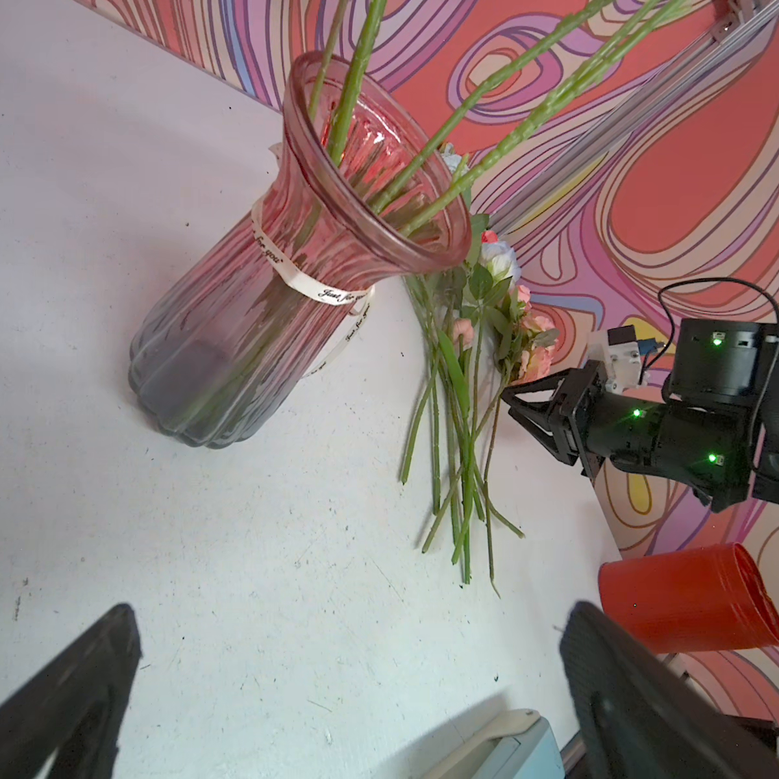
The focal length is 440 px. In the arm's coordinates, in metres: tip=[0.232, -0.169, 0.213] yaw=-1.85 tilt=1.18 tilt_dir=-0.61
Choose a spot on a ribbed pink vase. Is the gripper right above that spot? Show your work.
Ribbed pink vase: at (232, 336)
Where the gripper would land: (97, 675)
Offset right in the picture ≈ -0.003 m
Offset up in the picture ≈ 0.135 m
Picture right, in the arm's axes = (cos(yaw), sin(yaw)) = (cos(-1.85), sin(-1.85)) = (-0.276, -0.961)
Picture up, in the arm's axes = (-sin(yaw), cos(yaw)) = (0.961, -0.276)
Move = offset right × picture right + offset up × picture up = -0.003 × (-0.276, -0.961) + 0.135 × (0.961, -0.276) = (0.131, -0.034) m
Goal = tip + move = (0.232, -0.169) + (0.131, -0.034) = (0.363, -0.203) m
Length of the move = √(0.131² + (-0.034)²) = 0.135 m
Lined up (within 0.02 m)? 0.135 ≥ 0.02, so no
